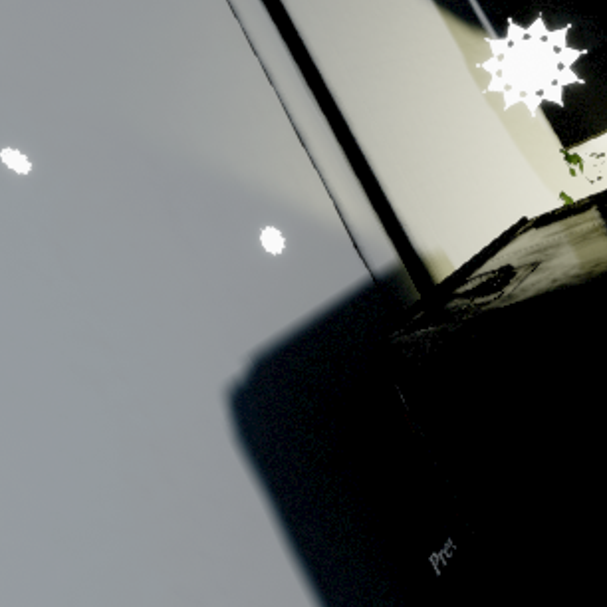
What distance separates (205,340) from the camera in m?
4.15

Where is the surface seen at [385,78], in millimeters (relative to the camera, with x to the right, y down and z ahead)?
(813, -2258, 6207)

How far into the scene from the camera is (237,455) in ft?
13.5

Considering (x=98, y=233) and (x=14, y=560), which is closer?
(x=14, y=560)

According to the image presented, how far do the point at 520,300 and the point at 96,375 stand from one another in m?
2.22

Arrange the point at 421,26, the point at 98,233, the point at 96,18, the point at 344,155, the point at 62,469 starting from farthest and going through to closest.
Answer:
the point at 421,26, the point at 344,155, the point at 96,18, the point at 98,233, the point at 62,469

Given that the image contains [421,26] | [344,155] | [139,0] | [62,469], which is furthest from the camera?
[421,26]

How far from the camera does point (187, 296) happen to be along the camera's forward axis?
13.6ft

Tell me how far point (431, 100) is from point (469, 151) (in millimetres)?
689

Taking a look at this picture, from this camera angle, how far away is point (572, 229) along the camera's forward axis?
3983 mm

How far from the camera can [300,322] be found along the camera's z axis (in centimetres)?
480

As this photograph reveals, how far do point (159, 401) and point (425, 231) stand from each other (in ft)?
9.81

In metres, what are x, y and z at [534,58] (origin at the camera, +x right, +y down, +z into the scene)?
(0.46, -0.50, 1.30)

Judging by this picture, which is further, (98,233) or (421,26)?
(421,26)

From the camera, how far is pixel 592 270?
9.47ft

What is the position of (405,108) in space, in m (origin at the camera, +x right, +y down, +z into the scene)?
(1.00, -1.97, 6.28)

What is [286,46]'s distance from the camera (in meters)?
5.56

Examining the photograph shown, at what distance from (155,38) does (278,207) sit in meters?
1.63

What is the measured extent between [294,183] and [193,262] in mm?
1371

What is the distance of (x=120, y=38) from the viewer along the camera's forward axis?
4.28 m

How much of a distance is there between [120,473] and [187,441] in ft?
1.55

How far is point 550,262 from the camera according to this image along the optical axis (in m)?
3.40
